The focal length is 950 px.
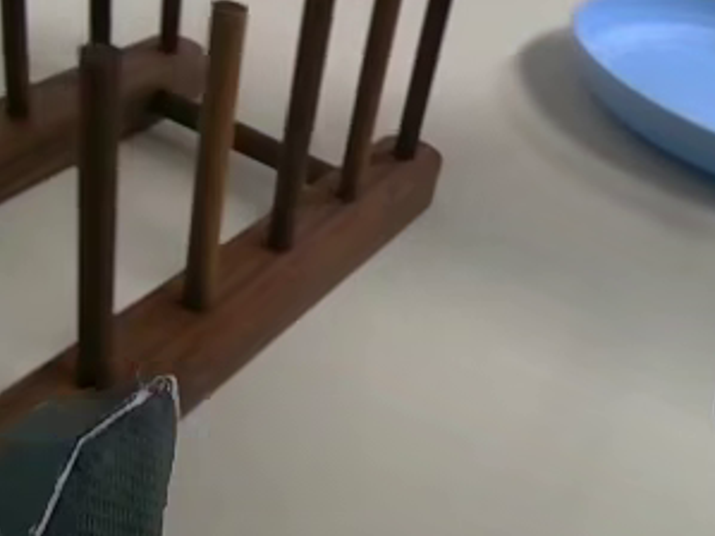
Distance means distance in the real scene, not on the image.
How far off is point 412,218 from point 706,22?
28.6cm

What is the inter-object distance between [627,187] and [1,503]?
1.085 ft

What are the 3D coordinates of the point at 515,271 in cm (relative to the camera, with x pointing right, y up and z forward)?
(5.1, -0.1, 30.7)

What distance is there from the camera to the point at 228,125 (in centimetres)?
21.5

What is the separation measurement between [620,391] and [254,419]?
0.11 meters

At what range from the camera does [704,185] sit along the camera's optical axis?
38.2 cm

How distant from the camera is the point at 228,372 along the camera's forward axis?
24.0cm

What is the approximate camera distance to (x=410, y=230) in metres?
0.32

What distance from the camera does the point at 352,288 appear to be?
0.28 meters

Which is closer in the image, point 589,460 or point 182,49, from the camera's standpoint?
point 589,460

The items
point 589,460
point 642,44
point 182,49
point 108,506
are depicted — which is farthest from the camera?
point 642,44

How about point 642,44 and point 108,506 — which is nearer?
point 108,506

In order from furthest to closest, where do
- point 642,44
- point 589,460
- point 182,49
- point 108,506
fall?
point 642,44 > point 182,49 > point 589,460 > point 108,506

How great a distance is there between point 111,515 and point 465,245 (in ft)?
0.80

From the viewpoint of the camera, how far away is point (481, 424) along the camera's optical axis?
9.67 inches

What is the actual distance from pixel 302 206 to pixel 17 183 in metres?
0.09

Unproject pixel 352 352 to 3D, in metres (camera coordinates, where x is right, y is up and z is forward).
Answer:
(-0.001, -0.024, 0.260)

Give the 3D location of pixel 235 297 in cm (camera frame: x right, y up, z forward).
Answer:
(-3.1, -0.8, 24.1)

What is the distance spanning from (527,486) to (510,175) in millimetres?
157

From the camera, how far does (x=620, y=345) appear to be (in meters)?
0.28

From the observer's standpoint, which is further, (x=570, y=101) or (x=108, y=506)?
(x=570, y=101)

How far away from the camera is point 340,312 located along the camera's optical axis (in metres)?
0.27

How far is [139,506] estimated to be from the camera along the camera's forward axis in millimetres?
88
